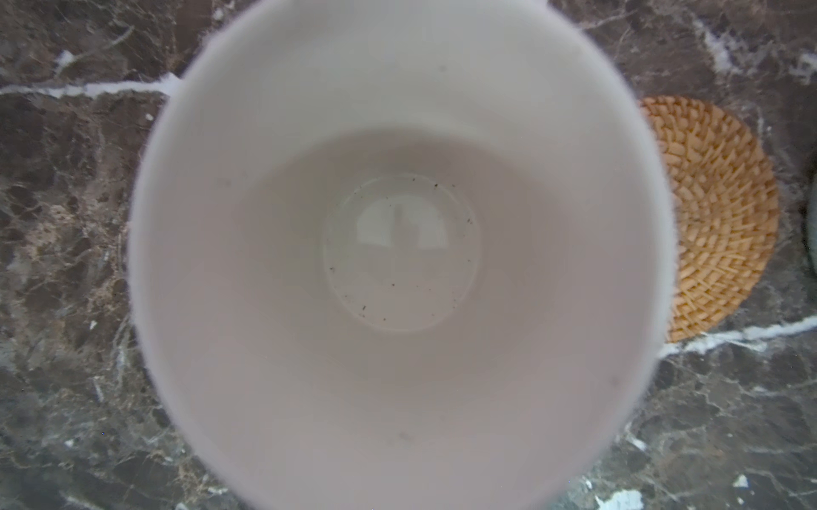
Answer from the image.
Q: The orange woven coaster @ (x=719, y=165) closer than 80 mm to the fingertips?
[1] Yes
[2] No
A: 2
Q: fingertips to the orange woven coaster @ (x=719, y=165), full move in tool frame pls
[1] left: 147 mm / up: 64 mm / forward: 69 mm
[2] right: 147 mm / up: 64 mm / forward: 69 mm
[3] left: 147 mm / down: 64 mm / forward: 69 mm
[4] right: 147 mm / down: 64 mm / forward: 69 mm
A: 2
